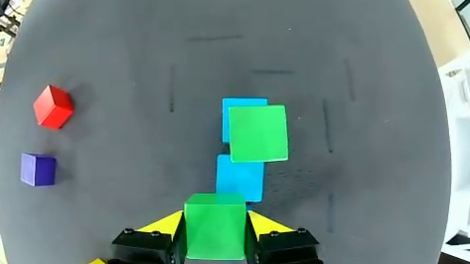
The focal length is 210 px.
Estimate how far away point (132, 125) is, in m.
0.169
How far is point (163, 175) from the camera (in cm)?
16.4
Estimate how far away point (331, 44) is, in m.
0.169
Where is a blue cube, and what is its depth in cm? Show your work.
Position in the image: (241, 179)
Edge pixels: (216, 177), (263, 180)
Apparent size = sqrt((263 - 216)^2 + (180 - 177)^2) = 47 px
Real size ≈ 3.0 cm
Depth = focal length * real size / apparent size = 210 * 3.0 / 47 = 13.4 cm
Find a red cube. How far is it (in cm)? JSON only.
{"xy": [54, 104], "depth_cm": 14.6}
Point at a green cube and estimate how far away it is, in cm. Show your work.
Position in the image: (257, 127)
Edge pixels: (230, 134), (286, 132)
Apparent size = sqrt((286 - 230)^2 + (134 - 132)^2) = 56 px
Real size ≈ 2.9 cm
Depth = focal length * real size / apparent size = 210 * 2.9 / 56 = 10.9 cm
